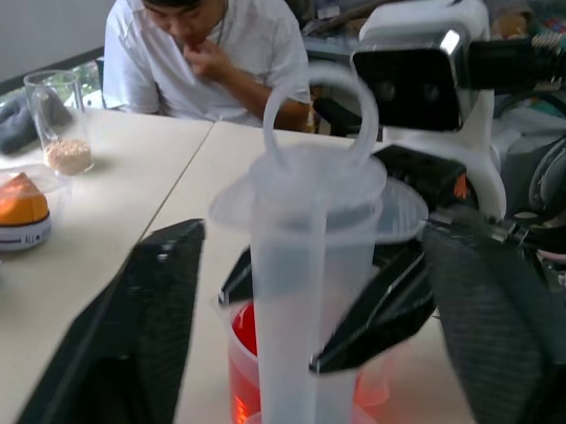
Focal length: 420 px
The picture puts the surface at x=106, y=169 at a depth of 56 cm.
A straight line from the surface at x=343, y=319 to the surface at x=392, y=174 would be 7 cm long.
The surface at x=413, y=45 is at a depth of 14 cm.
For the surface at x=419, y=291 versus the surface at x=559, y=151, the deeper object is the surface at x=559, y=151.
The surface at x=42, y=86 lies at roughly 49 cm from the camera.
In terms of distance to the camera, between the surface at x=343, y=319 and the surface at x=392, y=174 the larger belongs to the surface at x=392, y=174.
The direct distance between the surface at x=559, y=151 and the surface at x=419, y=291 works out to 17 cm.
